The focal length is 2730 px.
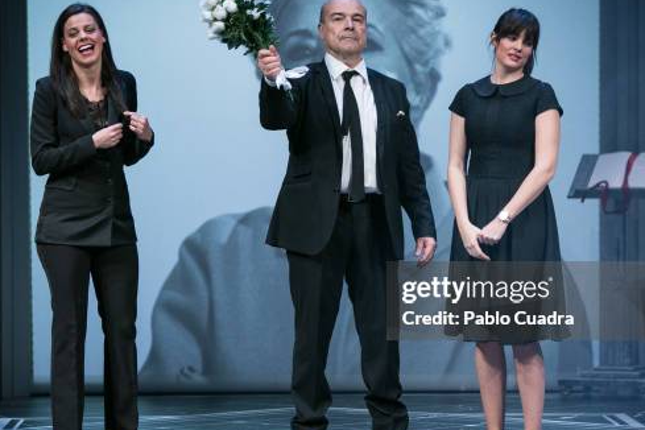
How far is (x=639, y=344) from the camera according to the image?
14116mm

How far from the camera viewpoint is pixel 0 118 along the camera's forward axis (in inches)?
551

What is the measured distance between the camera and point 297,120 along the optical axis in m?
8.55

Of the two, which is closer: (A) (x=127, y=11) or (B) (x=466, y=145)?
(B) (x=466, y=145)

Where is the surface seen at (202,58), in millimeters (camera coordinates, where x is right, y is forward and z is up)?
(-624, 14184, 812)

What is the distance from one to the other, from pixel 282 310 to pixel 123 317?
5.74 meters

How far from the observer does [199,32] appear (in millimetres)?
14192

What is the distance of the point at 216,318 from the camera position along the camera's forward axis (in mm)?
14280

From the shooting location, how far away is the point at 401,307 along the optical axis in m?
14.0

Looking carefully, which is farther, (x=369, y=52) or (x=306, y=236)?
(x=369, y=52)

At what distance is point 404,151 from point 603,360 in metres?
5.54

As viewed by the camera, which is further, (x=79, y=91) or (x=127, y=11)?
(x=127, y=11)

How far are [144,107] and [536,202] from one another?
5842 mm

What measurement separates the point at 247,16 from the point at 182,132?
625cm

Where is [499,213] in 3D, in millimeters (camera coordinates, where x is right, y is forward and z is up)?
(550, 8494, 6)

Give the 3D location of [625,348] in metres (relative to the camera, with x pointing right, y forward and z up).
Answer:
(1.54, 13.89, -0.68)

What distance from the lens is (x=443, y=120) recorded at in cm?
1428

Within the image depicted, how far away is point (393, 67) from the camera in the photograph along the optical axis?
1423 centimetres

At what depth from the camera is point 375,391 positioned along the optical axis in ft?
28.2

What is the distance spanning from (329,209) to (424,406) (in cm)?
443

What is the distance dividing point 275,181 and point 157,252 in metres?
0.72
